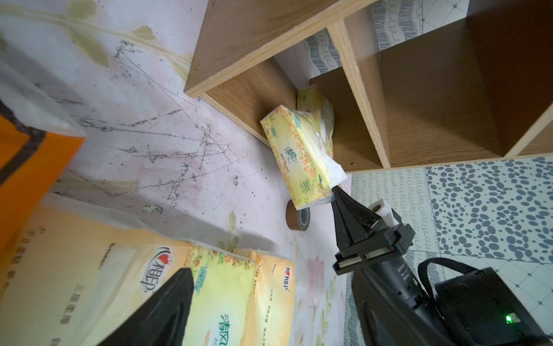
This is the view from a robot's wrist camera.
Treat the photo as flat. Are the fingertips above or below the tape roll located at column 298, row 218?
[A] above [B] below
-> B
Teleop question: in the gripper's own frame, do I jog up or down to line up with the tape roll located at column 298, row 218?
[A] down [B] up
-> A
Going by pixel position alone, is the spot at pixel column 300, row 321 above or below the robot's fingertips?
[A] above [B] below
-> B
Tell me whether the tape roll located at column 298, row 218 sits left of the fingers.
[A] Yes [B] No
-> B
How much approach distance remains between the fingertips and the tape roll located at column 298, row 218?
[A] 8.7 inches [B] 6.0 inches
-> A
